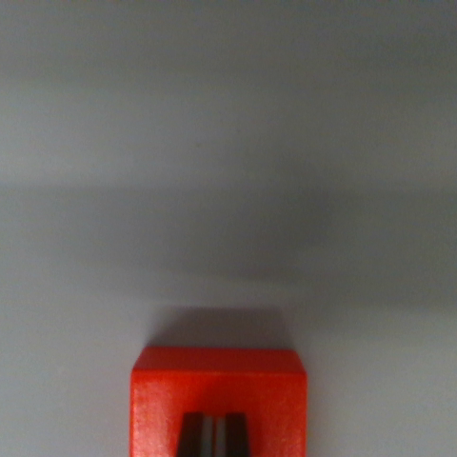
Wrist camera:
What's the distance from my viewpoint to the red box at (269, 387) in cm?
14.5cm.
